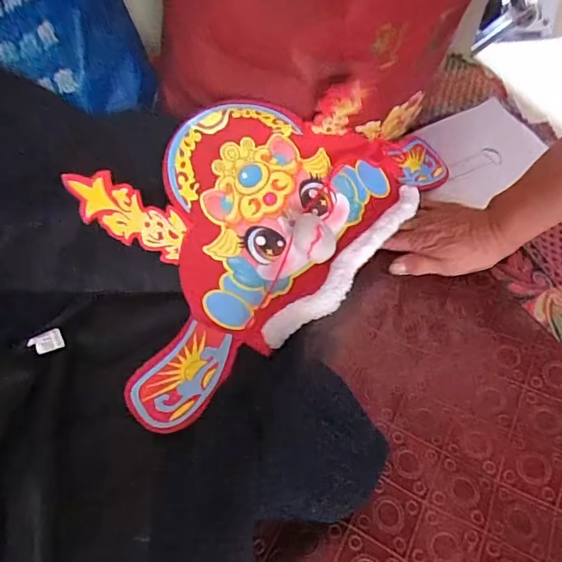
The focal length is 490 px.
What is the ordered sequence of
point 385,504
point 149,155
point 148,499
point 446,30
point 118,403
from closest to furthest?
point 148,499
point 385,504
point 118,403
point 446,30
point 149,155

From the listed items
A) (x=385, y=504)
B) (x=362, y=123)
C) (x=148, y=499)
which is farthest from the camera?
(x=362, y=123)

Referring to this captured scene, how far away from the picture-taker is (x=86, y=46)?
1.628 feet

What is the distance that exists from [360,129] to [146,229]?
0.24 m

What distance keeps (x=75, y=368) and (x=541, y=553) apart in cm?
36.7

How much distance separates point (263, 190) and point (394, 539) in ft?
1.04

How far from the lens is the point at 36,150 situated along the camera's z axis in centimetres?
46.3

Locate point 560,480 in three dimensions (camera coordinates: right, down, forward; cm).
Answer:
(20.9, 14.9, 36.5)

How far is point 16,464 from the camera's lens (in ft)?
1.09

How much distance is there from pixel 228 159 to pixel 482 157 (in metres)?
0.34

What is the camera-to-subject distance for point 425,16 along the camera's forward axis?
1.315ft

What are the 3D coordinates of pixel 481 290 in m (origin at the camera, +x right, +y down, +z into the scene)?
(0.200, 0.010, 0.487)

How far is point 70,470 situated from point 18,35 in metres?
0.43

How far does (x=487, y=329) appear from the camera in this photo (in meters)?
0.45

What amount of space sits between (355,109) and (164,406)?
0.31 m

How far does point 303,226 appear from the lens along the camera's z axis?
1.537 ft

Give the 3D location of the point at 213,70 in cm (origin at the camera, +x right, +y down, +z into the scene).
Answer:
(-6.2, -19.4, 45.0)

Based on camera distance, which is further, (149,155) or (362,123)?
(149,155)

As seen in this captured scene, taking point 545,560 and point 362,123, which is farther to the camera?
point 362,123

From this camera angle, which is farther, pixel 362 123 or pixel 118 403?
pixel 362 123

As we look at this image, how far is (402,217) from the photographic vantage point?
0.49m

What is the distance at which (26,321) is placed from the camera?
1.301 feet

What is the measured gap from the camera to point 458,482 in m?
0.36
